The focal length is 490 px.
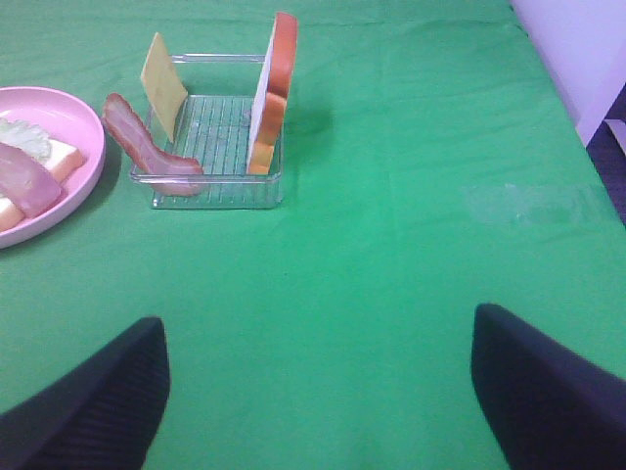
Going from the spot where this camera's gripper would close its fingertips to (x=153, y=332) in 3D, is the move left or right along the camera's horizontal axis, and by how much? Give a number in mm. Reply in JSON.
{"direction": "left", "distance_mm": 36}

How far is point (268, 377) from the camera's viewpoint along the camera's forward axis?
0.363m

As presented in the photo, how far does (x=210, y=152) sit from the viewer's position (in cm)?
51.1

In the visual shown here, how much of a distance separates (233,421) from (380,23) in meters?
0.552

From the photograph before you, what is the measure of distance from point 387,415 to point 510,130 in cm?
35.0

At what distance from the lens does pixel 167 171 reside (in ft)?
1.512

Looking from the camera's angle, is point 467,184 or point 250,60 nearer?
point 467,184

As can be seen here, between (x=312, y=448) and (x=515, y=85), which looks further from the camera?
(x=515, y=85)

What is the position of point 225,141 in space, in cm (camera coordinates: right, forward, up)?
(-9.4, 52.3, 8.1)

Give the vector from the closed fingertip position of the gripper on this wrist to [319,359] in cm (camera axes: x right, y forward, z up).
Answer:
(0.4, 25.2, -7.7)

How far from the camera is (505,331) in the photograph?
102mm

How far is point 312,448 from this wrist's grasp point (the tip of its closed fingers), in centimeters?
24.6

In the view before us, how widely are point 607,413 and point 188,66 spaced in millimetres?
606

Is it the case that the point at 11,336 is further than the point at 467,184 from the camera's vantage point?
No

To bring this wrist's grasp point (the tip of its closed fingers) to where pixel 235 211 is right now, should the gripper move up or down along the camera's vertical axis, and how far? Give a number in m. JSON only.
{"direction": "up", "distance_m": 0.037}

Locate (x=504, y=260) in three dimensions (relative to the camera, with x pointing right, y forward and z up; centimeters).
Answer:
(16.9, 43.4, -3.9)

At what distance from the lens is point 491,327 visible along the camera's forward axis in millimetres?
107

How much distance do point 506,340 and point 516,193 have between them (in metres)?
0.421

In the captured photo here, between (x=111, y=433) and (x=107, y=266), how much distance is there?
14.12 inches

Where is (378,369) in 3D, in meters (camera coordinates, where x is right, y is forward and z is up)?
(0.048, 0.368, -0.114)

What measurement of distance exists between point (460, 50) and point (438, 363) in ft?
1.439

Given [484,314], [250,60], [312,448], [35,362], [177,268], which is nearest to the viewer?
[484,314]

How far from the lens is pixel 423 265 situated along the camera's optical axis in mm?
429

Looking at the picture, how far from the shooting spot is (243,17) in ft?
2.236

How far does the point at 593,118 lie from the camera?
56.9 centimetres

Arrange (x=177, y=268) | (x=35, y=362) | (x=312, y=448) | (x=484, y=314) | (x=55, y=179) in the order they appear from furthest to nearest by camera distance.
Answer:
(x=55, y=179) → (x=177, y=268) → (x=35, y=362) → (x=312, y=448) → (x=484, y=314)

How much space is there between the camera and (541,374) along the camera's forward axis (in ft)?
0.291
